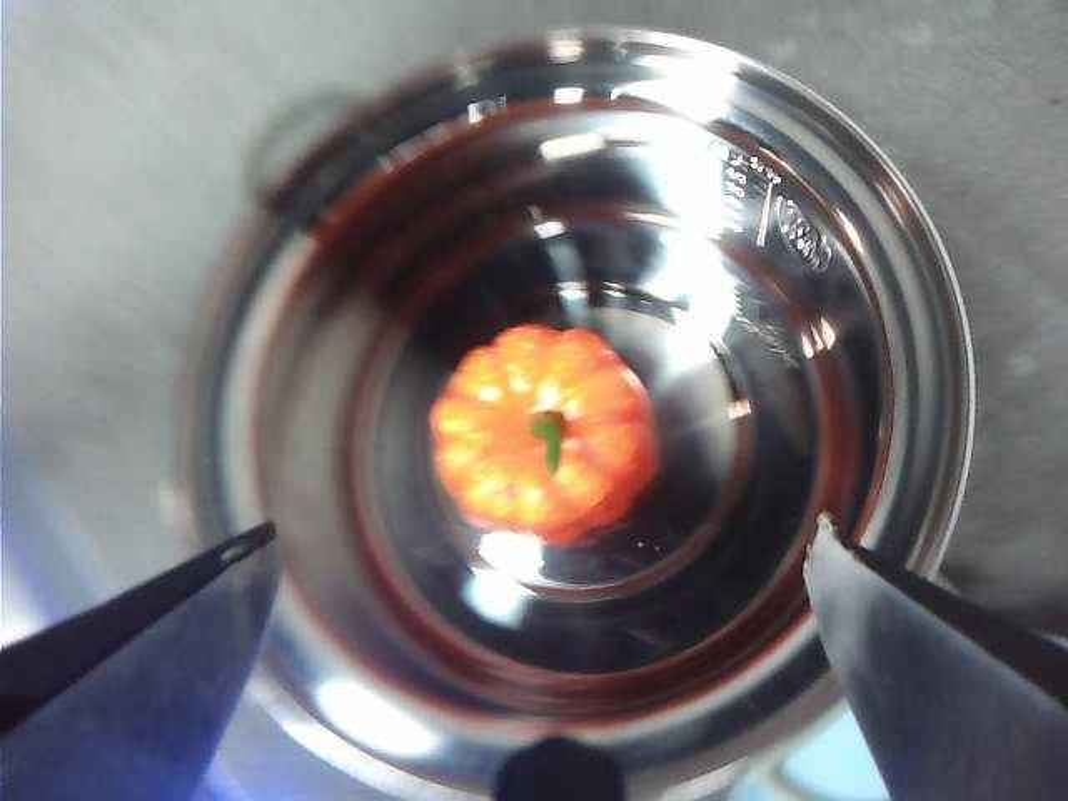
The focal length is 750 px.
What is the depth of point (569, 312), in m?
0.336
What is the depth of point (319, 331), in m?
0.272
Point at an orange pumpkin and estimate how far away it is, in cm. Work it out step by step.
Location: (543, 416)
Opposite edges: (445, 483), (640, 385)
Span in pixels = √((640 − 445)² + (483 − 385)²) = 218 px
Physical span ≈ 7.4 cm
Distance = focal length × physical span ÷ span in pixels = 750 × 7.4 ÷ 218 = 25.5 cm
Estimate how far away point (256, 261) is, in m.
0.254
